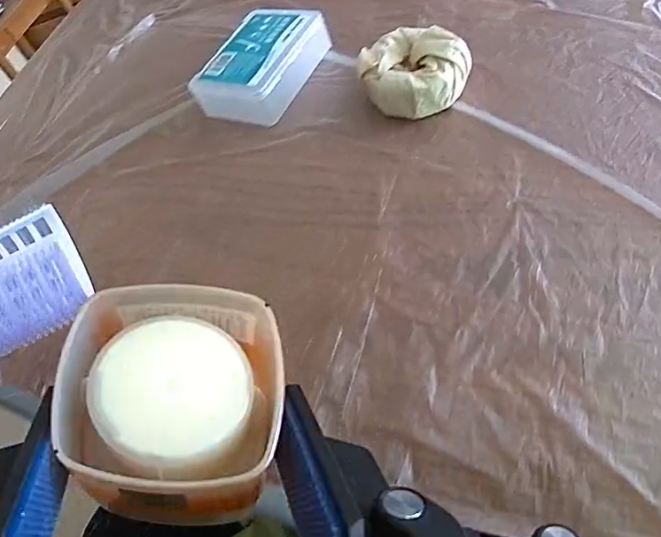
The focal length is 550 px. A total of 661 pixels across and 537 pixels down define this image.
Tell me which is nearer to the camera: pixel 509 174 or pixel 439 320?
pixel 439 320

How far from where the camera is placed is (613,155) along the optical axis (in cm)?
23.5

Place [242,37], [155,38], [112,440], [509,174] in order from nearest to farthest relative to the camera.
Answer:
[112,440], [509,174], [242,37], [155,38]

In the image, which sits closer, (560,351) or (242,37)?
(560,351)

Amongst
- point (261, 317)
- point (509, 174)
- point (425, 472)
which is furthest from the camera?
point (509, 174)

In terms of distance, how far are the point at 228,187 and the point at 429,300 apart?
0.411 ft

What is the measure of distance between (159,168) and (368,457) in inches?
9.87

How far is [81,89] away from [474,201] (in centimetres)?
31.5

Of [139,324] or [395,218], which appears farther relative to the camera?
[395,218]

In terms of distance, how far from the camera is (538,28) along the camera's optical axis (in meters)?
0.29

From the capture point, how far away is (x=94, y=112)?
0.36m

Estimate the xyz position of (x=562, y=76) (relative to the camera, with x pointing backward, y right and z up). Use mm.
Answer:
(-269, 134, 101)

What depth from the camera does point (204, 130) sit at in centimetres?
31.3

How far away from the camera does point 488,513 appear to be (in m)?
0.17

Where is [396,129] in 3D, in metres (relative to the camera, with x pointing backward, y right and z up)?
(-0.275, 0.036, 0.070)

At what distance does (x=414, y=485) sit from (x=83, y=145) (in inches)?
11.80

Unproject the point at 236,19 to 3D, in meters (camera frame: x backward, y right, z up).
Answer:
(-0.378, -0.062, 0.188)

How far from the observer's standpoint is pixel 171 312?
115mm

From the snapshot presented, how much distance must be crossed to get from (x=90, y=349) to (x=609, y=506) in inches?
6.82

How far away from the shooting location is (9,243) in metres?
0.15

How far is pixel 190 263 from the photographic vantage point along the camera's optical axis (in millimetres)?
259

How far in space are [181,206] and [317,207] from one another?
77mm

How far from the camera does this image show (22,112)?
0.39 metres
